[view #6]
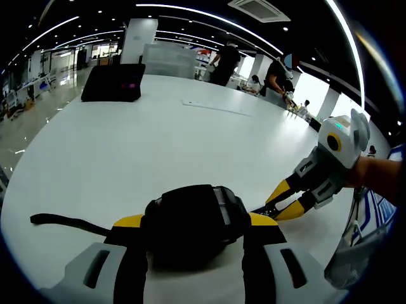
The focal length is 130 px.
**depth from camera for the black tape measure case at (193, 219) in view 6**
7.9 cm

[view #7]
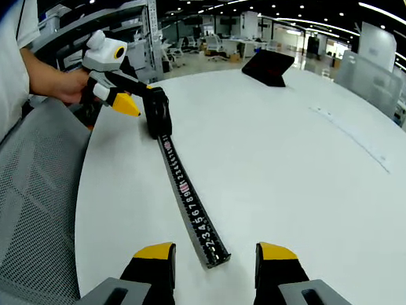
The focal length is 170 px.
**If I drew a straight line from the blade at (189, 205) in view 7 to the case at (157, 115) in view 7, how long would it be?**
17.1 cm

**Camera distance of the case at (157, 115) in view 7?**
28.2 cm

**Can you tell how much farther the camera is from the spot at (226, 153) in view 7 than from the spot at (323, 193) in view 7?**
7.4 cm

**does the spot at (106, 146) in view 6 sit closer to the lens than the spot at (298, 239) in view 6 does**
no

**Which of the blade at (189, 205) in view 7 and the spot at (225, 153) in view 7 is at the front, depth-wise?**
the blade at (189, 205) in view 7

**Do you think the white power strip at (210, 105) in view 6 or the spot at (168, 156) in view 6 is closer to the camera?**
the spot at (168, 156) in view 6

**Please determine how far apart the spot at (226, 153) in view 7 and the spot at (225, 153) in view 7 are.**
0.3 cm

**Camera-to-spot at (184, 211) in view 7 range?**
18.9 cm

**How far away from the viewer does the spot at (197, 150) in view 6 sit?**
26.6 cm

